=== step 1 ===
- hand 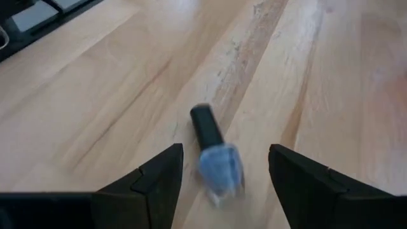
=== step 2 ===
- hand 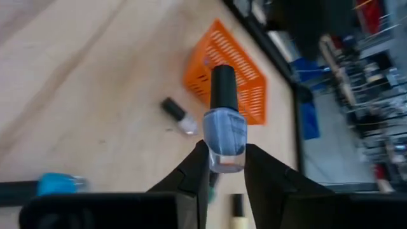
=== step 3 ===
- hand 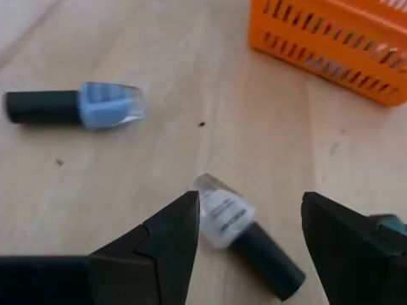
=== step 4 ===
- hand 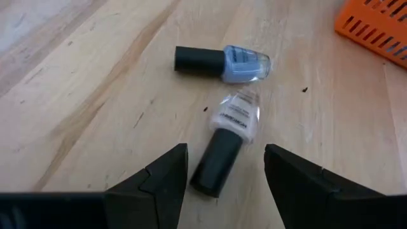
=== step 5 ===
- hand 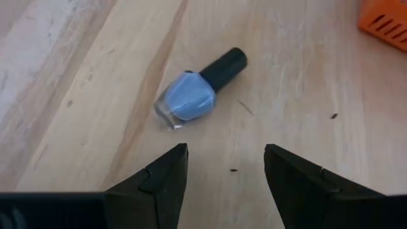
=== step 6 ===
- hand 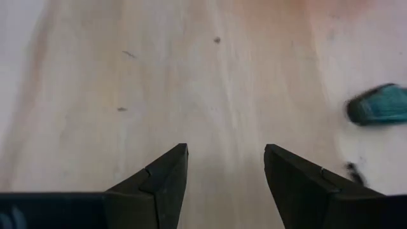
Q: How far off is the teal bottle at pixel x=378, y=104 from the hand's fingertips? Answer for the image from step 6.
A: 3.7 inches.
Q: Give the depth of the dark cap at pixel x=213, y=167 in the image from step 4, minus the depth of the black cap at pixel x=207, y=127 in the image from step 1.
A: -1.4 inches.
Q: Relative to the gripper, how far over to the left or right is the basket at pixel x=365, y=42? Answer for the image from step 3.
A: Right 3.2 inches.
